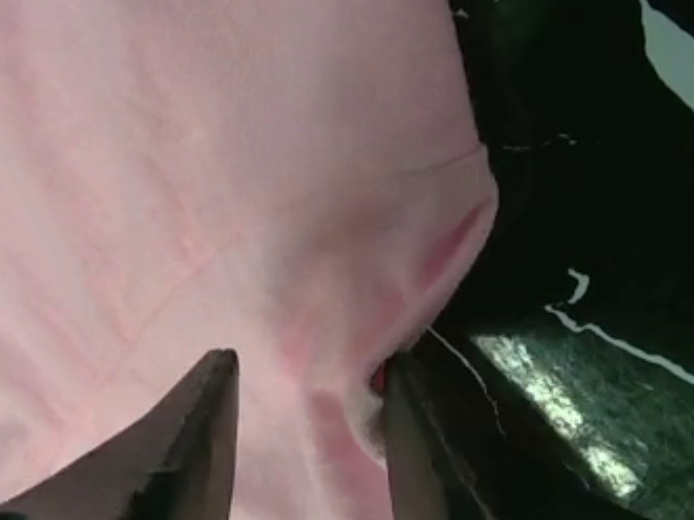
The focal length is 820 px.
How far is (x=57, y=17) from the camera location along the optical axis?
0.163 m

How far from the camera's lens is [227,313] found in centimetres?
17.7

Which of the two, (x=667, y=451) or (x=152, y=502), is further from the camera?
(x=667, y=451)

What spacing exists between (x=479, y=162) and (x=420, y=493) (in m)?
0.053

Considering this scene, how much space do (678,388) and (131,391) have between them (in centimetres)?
13.5

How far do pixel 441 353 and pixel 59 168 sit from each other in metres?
0.097

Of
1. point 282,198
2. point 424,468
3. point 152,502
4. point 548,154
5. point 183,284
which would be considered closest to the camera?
point 152,502

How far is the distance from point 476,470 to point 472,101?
0.062 meters

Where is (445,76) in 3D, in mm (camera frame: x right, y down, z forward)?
(15, -28, 128)

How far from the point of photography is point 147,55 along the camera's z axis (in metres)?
0.156

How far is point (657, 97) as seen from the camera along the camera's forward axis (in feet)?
0.378

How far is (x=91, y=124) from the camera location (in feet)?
0.568

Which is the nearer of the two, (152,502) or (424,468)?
(152,502)

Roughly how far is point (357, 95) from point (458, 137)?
0.059ft

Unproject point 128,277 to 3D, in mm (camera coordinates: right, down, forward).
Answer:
(-51, 4, 192)

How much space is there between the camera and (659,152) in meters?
0.118

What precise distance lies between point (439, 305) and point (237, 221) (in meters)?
0.044

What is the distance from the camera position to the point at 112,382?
0.708ft

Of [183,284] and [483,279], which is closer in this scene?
[483,279]

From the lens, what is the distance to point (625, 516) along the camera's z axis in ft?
0.254

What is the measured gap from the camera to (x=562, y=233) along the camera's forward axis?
5.22 inches

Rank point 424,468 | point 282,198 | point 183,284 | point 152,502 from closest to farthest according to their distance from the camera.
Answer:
1. point 152,502
2. point 424,468
3. point 282,198
4. point 183,284

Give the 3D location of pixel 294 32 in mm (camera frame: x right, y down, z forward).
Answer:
(-9, -38, 136)
